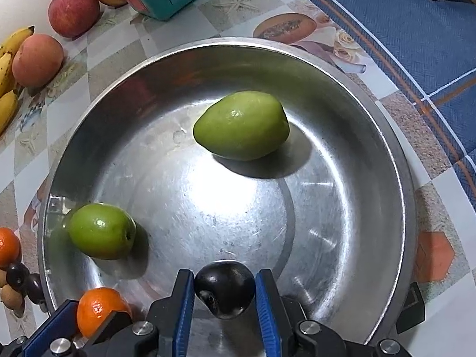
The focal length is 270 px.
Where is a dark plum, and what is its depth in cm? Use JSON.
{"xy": [225, 295], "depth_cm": 11.6}
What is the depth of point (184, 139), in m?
0.183
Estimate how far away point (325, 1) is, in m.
0.174
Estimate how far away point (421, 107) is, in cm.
13.6
